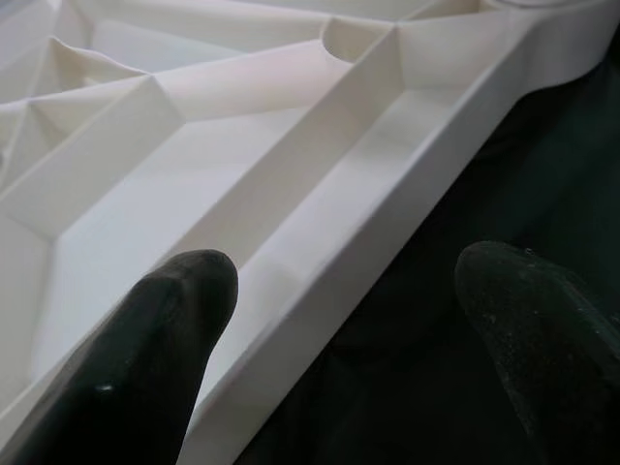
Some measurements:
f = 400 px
Is the point at (64, 182) at a shallower depth than the point at (376, 231)?

No.

For this photo, is the point at (571, 385) or the point at (373, 329) closer to the camera? Use a full sentence.

Comparing the point at (571, 385) with the point at (373, 329), the nearer to the camera is the point at (571, 385).

Give me the depth of the point at (24, 300). Use a full sentence.

In camera coordinates, the point at (24, 300) has a depth of 178 mm.

Depth of the point at (498, 326) from the viewer? Use a full sentence.

By my estimate, the point at (498, 326) is 84 mm from the camera.

